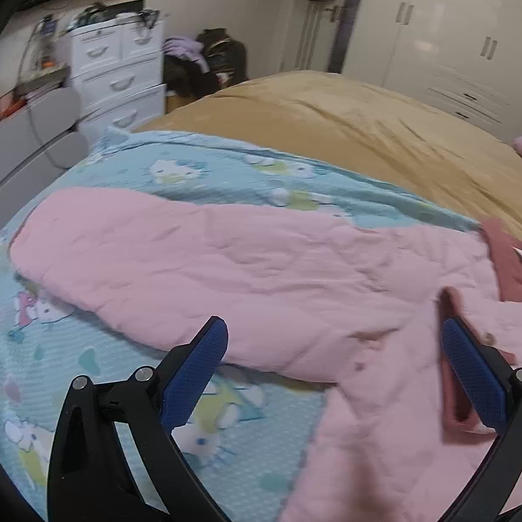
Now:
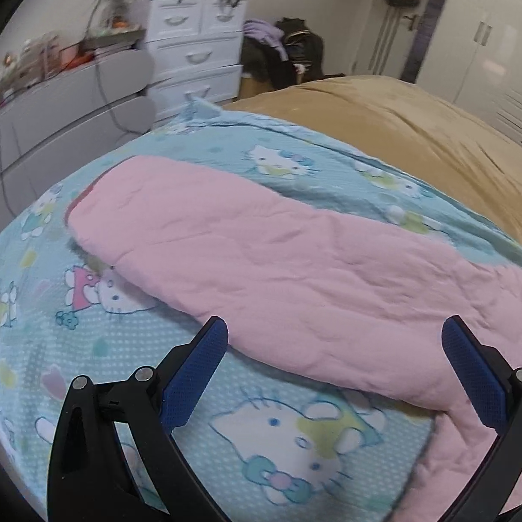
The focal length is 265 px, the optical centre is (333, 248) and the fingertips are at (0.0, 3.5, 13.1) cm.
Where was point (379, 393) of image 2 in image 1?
[244, 365]
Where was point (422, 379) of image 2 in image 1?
[287, 348]
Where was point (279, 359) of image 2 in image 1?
[153, 339]
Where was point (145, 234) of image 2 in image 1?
[59, 252]
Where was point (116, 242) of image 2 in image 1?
[41, 263]
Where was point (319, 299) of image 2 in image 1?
[192, 283]
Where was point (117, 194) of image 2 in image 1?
[41, 225]
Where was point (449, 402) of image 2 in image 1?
[329, 373]
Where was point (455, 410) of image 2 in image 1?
[343, 381]
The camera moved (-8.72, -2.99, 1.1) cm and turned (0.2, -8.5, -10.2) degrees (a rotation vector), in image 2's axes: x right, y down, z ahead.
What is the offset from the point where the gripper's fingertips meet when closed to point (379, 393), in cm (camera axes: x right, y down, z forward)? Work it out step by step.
Same point in image 1: (244, 365)
Lens distortion: too large to triangulate
Depth by eye: about 17.7 cm
Right of the camera: about 3.5 cm
Down from the camera: about 11.1 cm
From the fingertips = (right, down, depth) - fingertips = (3.5, 11.1, 17.7) - (0.0, 3.5, 13.1) = (3.5, 7.6, 4.6) cm
Between the fingers? no
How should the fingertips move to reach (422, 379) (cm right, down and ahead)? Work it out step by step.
Same point in image 1: (287, 348)
Lens distortion: too large to triangulate
Depth by eye: about 17.8 cm
Right of the camera: about 6.9 cm
Down from the camera: about 10.2 cm
From the fingertips = (right, down, depth) - fingertips = (6.9, 10.2, 17.8) - (0.0, 3.5, 13.1) = (6.9, 6.7, 4.7) cm
Between the fingers? no
